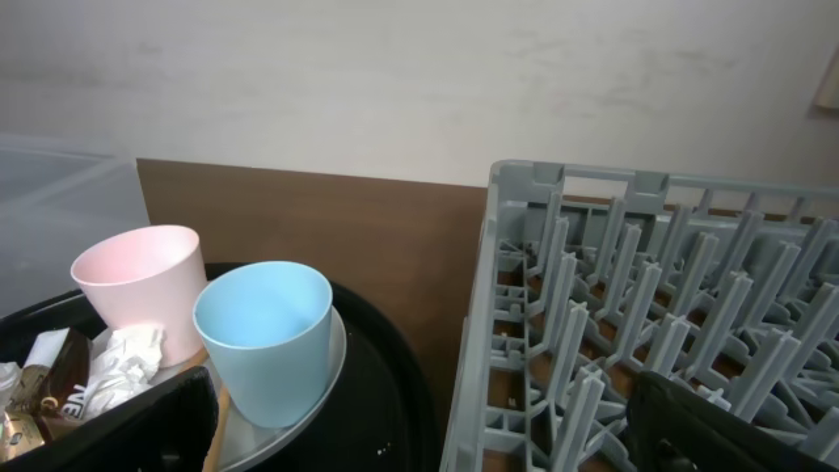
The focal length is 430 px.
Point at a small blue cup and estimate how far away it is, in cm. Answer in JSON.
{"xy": [264, 307], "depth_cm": 27.8}
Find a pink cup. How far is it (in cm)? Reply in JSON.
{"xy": [138, 295], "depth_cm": 26.4}
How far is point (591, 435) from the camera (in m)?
0.248
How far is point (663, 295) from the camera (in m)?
0.390
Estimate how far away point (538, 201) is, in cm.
43.2
